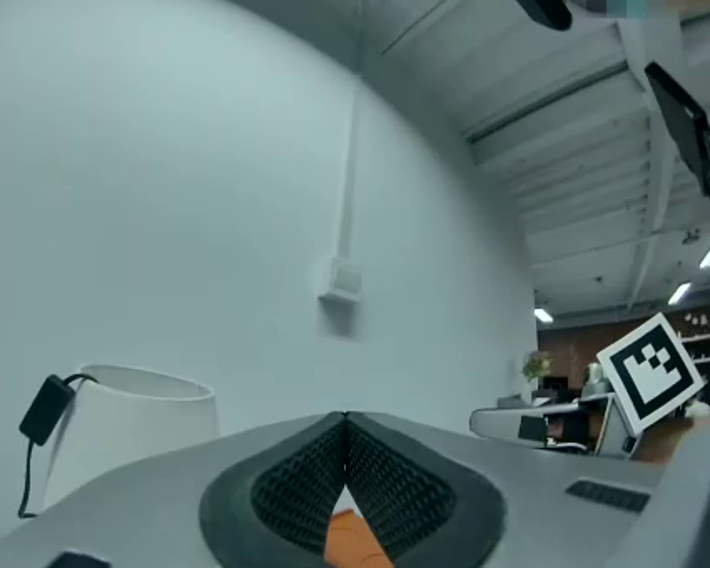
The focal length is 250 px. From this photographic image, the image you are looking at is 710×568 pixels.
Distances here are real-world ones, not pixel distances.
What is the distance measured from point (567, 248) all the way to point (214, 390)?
12.000ft

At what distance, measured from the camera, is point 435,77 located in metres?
1.12

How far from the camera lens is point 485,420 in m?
0.21

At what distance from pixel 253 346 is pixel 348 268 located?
0.25 metres

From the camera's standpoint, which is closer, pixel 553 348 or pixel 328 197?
pixel 328 197

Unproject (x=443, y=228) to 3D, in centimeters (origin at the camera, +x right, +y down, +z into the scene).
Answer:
(35.2, -22.3, 96.6)

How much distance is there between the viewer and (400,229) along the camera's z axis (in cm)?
77.1

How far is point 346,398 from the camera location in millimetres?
527

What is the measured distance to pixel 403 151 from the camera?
0.90 metres

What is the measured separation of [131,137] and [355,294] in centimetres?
54.9

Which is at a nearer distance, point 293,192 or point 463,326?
point 293,192

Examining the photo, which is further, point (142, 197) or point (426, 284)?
point (426, 284)

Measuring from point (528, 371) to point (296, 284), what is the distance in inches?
54.73

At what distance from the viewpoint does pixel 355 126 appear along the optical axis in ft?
2.43

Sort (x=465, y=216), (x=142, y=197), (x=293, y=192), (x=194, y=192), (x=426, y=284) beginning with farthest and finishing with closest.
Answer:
(x=465, y=216)
(x=426, y=284)
(x=293, y=192)
(x=194, y=192)
(x=142, y=197)

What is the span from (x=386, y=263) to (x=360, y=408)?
384 mm

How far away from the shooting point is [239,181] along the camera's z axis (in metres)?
0.46

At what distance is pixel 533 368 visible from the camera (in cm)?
119.4

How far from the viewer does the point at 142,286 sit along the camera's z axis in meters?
0.32

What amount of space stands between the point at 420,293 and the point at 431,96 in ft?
4.02

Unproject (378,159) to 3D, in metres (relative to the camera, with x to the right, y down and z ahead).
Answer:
(0.079, -0.408, 0.777)

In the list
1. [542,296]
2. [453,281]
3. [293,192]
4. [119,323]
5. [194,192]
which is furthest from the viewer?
[542,296]

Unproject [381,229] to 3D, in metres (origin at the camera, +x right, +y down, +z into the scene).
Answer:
(0.077, -0.156, 0.712)
